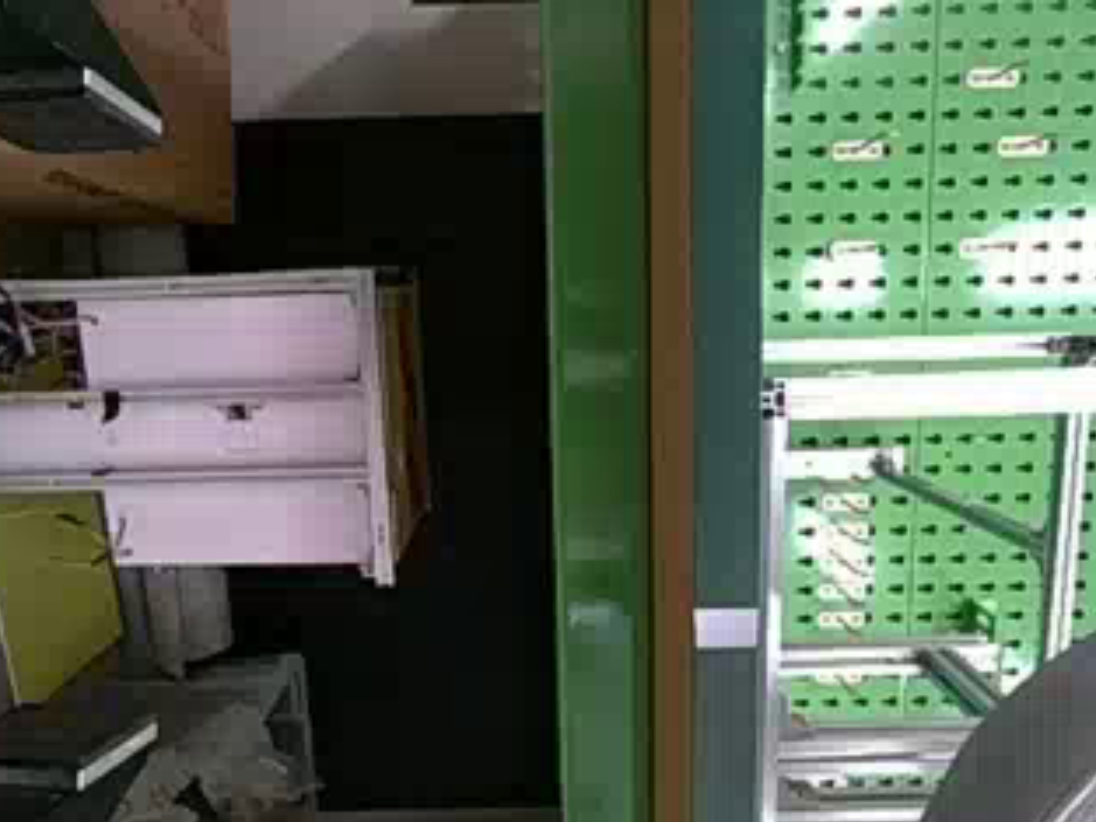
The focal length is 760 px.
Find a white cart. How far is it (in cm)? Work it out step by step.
Location: (218, 435)
Edges: (162, 281), (162, 564)
Span in pixels = 564 − 281 = 283 px
True span ≈ 33.1 cm
Depth = focal length × true span ÷ span in pixels = 760 × 33.1 ÷ 283 = 88.9 cm
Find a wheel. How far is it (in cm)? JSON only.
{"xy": [1076, 736], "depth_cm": 25.3}
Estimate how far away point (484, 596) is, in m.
1.299
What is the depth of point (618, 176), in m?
0.437
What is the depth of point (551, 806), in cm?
136.2
